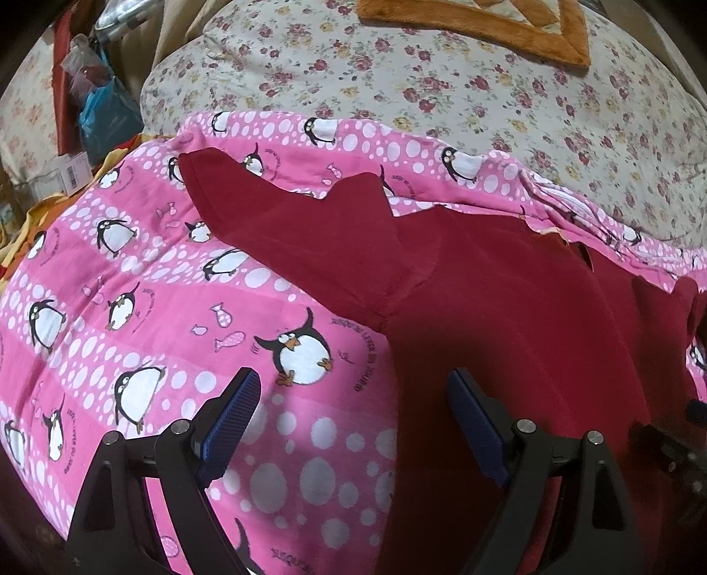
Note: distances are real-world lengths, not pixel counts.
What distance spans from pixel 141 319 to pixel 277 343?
0.450 ft

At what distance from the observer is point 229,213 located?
0.298 metres

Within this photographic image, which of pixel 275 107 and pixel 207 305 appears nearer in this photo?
pixel 207 305

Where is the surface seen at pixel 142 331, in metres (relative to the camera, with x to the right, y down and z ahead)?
(-0.170, 0.028, 0.170)

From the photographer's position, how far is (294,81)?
34.5 centimetres

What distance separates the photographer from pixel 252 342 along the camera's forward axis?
0.161 metres

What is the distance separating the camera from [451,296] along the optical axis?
167 millimetres

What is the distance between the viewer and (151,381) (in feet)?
0.423

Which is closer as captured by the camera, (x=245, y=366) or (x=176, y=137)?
(x=245, y=366)

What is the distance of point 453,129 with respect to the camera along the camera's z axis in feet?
0.985

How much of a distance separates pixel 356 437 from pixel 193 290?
17.1 centimetres

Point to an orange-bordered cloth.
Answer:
[486,26]

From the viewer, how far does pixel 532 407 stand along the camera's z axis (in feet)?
0.377

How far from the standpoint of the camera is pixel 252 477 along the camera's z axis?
101 millimetres

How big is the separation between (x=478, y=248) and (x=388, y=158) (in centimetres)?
17.2

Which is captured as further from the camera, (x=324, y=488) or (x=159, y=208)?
(x=159, y=208)

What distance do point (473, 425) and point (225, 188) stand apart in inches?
14.49

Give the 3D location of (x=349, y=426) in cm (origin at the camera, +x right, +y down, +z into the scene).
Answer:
(-0.2, 6.3, 12.2)
